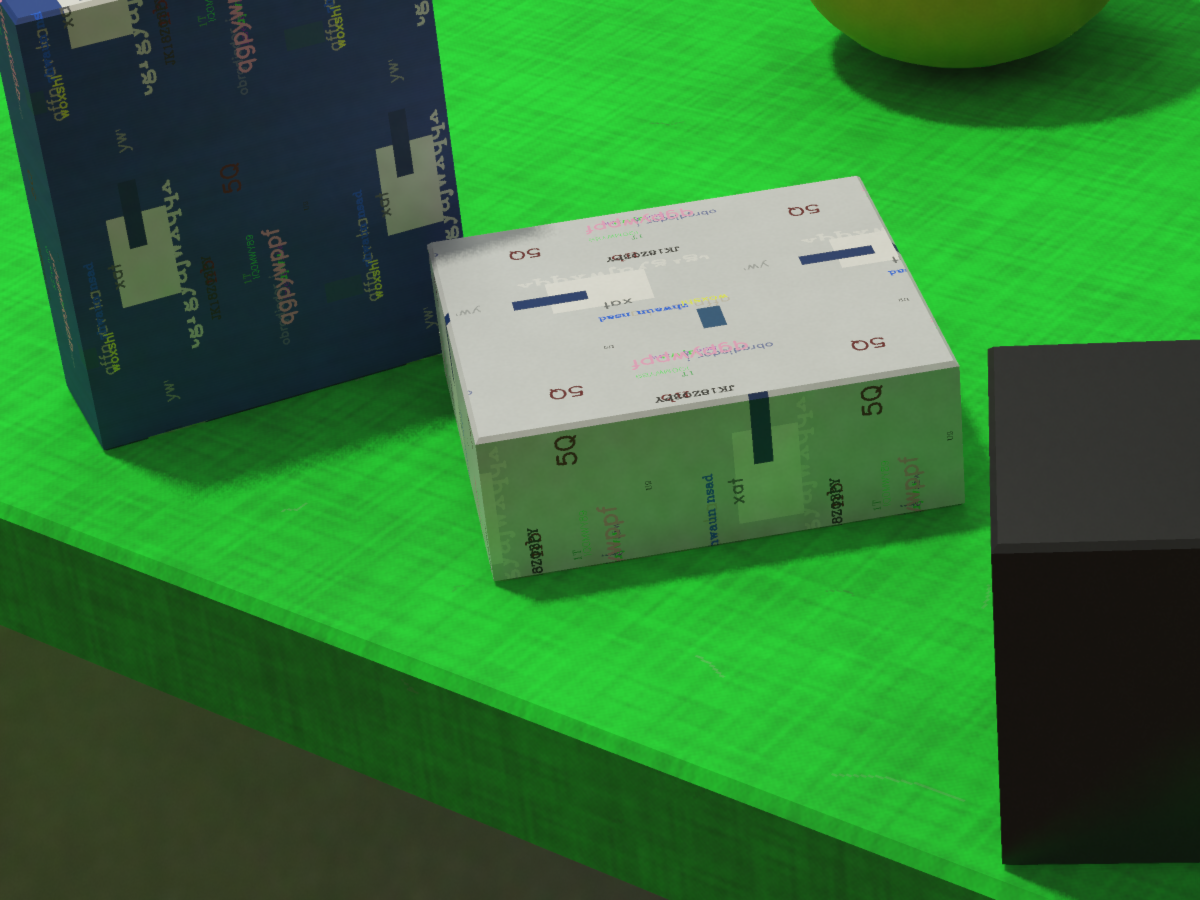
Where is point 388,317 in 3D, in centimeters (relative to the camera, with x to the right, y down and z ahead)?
(-4.0, -2.5, 58.8)

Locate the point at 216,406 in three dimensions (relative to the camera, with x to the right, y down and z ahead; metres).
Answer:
(-0.071, -0.008, 0.582)

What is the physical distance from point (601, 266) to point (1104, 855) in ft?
0.529

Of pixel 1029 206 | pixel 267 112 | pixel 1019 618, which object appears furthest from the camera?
pixel 1029 206

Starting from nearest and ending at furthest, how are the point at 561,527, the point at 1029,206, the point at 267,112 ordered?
1. the point at 561,527
2. the point at 267,112
3. the point at 1029,206

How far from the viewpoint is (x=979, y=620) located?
1.658ft

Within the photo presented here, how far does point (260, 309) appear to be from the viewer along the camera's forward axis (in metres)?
0.576

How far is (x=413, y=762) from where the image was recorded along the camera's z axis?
52.2 cm

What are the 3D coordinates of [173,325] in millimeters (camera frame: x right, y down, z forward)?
(-78, -23, 571)

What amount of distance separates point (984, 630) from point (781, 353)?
0.060 metres

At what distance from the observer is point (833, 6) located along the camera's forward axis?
0.665 meters

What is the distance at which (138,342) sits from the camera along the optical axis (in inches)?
22.42

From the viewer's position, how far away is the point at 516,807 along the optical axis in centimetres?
51.0

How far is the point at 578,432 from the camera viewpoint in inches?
20.28

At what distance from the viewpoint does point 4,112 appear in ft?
2.339

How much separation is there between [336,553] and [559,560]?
0.135 feet

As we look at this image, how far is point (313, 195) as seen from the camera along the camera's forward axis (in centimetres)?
57.0

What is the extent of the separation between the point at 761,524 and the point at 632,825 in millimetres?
63

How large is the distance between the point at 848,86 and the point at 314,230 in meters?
0.157

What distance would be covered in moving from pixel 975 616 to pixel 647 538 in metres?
0.058

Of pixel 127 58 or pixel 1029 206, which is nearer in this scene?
pixel 127 58

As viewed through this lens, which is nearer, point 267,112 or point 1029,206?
point 267,112

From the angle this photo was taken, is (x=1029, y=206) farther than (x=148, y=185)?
Yes
